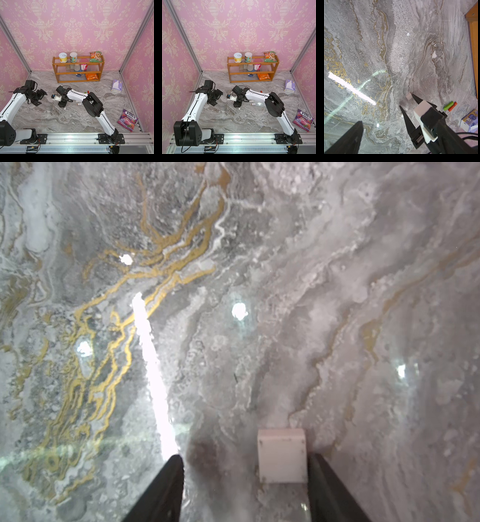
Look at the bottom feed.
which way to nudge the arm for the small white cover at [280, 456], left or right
right

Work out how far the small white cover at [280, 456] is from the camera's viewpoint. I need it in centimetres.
9.7

